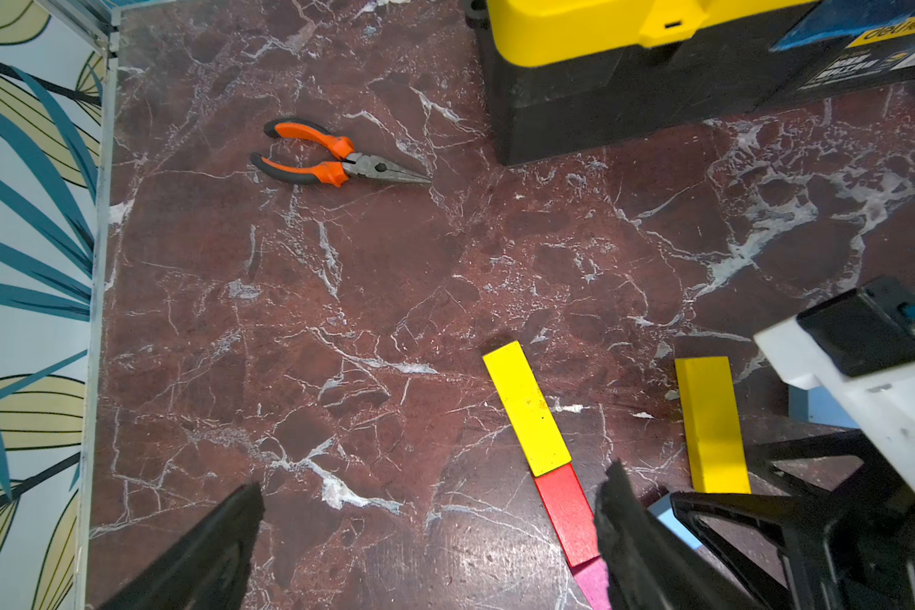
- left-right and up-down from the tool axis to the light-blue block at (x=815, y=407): Right 27.0 cm, down 7.9 cm.
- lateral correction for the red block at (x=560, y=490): Right.
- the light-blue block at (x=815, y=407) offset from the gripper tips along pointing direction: 11.8 cm.
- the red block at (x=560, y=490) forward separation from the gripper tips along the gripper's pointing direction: 10.1 cm.
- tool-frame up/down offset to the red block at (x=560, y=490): Down 13.6 cm.
